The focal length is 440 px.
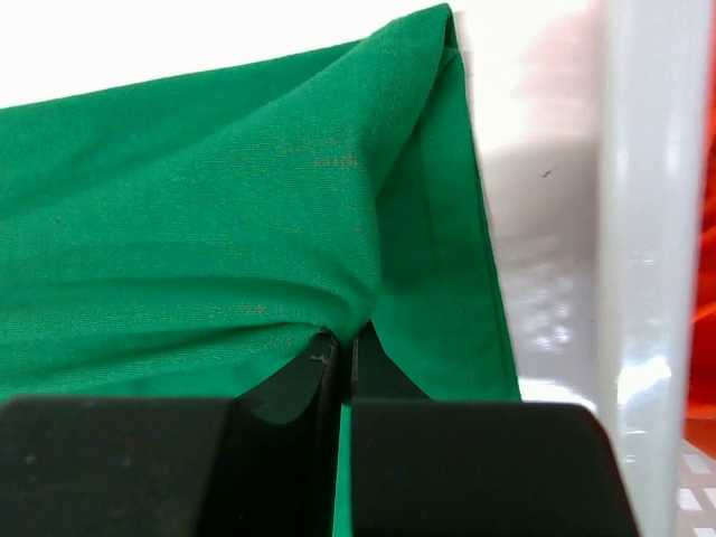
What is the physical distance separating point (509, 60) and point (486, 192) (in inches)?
1.83

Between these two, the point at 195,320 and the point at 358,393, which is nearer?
the point at 358,393

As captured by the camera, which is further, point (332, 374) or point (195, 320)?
point (195, 320)

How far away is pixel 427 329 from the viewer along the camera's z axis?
7.01 inches

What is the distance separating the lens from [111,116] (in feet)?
0.571

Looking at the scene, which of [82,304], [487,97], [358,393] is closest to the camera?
[358,393]

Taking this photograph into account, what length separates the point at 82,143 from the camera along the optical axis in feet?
0.583

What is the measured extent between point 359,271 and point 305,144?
1.87 inches

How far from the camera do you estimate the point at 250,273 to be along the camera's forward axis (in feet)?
0.540

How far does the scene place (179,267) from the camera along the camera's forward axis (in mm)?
171

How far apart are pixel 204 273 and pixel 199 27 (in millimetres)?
91

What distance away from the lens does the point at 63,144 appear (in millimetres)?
179

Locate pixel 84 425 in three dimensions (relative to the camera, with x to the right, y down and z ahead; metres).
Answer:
(-0.021, 0.012, 0.033)

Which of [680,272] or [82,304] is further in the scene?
[82,304]

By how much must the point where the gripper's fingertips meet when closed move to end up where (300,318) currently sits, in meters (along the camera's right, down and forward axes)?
(-0.018, 0.000, 0.009)

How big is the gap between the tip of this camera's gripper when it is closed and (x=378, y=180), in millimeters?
52

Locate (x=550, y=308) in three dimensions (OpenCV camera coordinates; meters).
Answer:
(0.073, 0.017, 0.175)

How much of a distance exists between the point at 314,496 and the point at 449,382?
0.126 meters

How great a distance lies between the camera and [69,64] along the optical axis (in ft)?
0.553

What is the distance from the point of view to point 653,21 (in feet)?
0.476

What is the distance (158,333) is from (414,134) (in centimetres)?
12.9

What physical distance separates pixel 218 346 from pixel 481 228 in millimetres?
113

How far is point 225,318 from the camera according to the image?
6.58 inches

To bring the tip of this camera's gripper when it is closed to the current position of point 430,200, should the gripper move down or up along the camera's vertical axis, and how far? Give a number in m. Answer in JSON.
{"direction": "up", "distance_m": 0.044}

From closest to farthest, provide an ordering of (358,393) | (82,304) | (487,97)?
1. (358,393)
2. (487,97)
3. (82,304)

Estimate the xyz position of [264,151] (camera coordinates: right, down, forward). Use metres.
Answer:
(-0.037, -0.041, 0.157)

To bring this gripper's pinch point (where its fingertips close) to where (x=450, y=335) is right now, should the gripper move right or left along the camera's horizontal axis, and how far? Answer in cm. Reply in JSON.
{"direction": "right", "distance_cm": 3.9}
